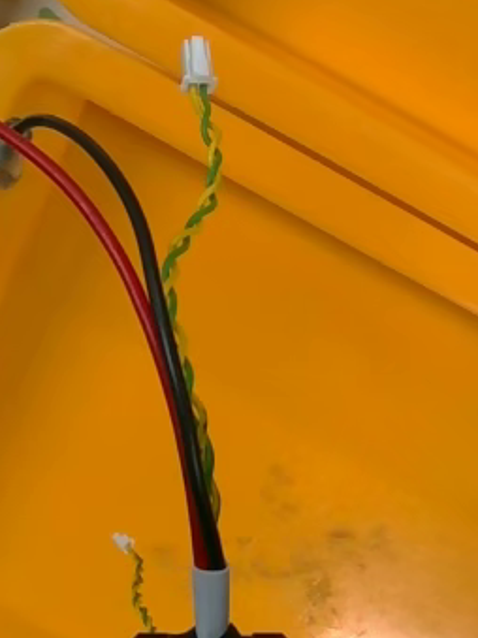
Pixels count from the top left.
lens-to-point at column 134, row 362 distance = 28 centimetres.
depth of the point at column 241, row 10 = 24 centimetres.
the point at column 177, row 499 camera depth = 30 centimetres.
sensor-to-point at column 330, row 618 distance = 31 centimetres.
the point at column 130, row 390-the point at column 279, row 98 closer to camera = The point at column 279, row 98.
